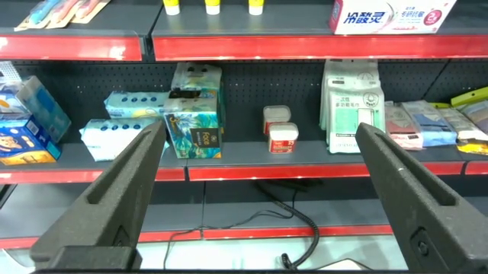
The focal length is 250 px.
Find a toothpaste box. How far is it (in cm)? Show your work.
Pixel: (383, 16)
Edges: (331, 17), (445, 17)
Apparent size = 445 - 331 = 114 px
True size ≈ 18.9 cm
Depth = focal length * true size / apparent size = 250 * 18.9 / 114 = 41.4 cm
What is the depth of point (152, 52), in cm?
45.9
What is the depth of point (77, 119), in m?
0.87
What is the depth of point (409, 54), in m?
0.47
